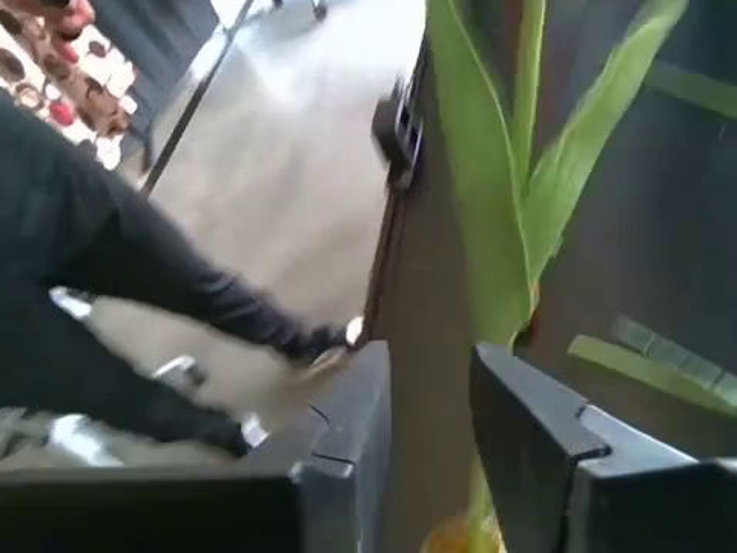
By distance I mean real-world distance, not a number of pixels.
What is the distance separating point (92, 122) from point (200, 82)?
0.631 metres

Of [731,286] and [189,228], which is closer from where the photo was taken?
[731,286]

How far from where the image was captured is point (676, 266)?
0.324m

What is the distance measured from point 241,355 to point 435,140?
118.0cm

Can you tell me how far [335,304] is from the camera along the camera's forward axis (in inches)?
57.49

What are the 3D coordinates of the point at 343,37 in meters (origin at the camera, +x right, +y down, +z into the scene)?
(-0.115, -1.107, 2.309)

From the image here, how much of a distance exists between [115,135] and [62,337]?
174.5 centimetres

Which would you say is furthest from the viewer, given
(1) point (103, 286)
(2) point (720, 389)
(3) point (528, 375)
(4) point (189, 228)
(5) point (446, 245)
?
(4) point (189, 228)

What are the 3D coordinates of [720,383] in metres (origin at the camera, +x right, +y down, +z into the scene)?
(0.205, 0.062, 0.278)

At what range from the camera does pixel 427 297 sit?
38.0cm

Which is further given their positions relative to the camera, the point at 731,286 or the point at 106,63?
the point at 106,63

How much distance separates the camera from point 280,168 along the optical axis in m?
1.923

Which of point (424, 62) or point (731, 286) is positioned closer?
point (731, 286)

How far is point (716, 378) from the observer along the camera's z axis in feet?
0.917

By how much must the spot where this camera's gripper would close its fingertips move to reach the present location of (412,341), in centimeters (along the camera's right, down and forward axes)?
(1.7, 2.9, 25.6)

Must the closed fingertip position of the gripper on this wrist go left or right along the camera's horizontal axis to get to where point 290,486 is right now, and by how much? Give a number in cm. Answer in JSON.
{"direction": "left", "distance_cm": 2.1}

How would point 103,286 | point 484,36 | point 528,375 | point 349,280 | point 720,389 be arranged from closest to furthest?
point 528,375 → point 720,389 → point 484,36 → point 103,286 → point 349,280

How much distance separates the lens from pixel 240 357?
59.16 inches

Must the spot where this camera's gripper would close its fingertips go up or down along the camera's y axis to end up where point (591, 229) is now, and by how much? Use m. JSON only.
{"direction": "up", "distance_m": 0.053}

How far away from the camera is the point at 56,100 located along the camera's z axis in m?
1.996

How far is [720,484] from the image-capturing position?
0.037 metres

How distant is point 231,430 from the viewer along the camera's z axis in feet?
4.024

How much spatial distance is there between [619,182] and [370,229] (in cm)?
121.9

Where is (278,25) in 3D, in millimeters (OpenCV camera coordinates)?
(-468, -1317, 2626)

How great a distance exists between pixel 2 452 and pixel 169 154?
4.414 ft

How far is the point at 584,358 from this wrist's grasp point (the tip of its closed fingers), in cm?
24.1

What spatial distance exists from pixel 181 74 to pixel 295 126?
2.895 ft
